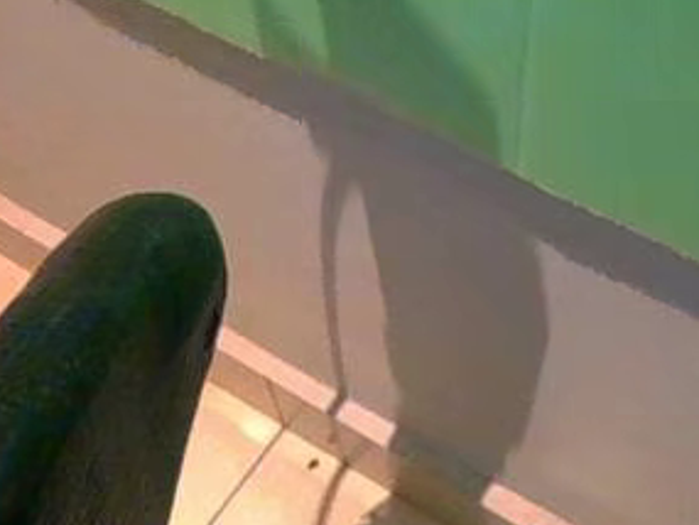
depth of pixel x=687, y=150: 12.3in
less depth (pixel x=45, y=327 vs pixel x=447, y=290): Pixel x=45, y=327
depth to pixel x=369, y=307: 23.9in
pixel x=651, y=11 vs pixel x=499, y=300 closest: Pixel x=651, y=11
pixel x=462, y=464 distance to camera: 28.4in
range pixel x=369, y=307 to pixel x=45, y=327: 21.0in
